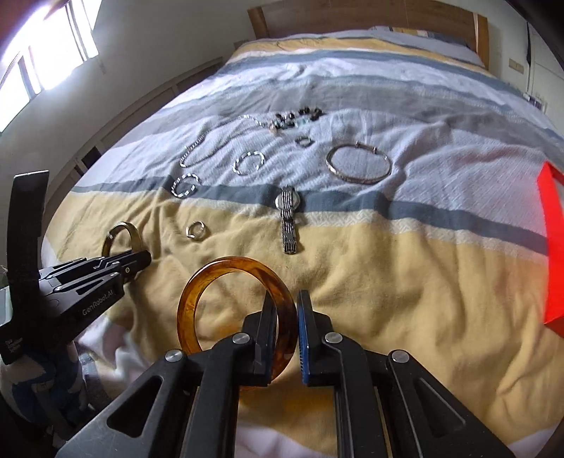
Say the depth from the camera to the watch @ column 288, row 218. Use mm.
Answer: 179
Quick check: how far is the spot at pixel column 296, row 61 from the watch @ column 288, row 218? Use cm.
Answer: 89.2
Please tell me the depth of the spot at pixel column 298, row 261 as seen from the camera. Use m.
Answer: 0.153
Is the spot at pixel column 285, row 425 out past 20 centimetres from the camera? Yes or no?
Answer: No.
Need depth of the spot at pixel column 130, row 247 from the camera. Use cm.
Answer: 20.6
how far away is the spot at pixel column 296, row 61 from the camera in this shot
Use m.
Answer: 0.682
